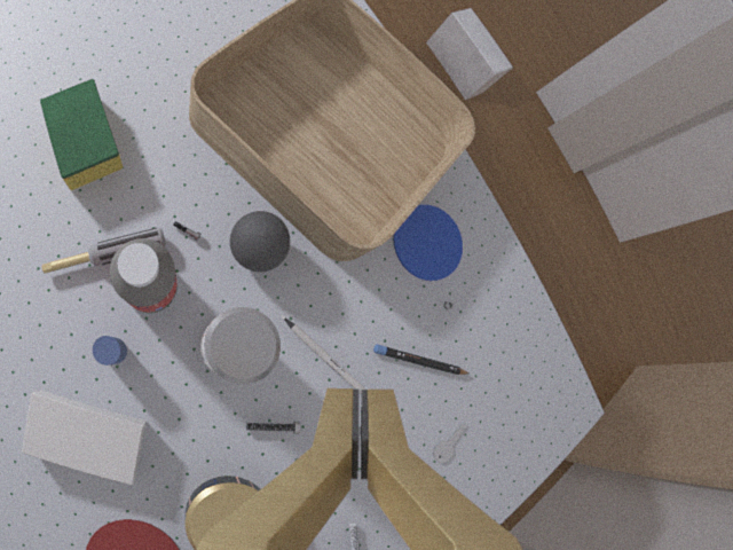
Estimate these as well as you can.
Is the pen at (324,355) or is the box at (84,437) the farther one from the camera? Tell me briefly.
The pen is the more distant one.
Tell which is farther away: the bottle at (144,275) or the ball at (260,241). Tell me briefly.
The ball is farther.
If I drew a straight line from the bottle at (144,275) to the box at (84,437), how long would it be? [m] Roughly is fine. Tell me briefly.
I'd say 0.17 m.
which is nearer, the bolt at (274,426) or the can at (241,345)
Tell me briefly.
It looks like the can is nearer.
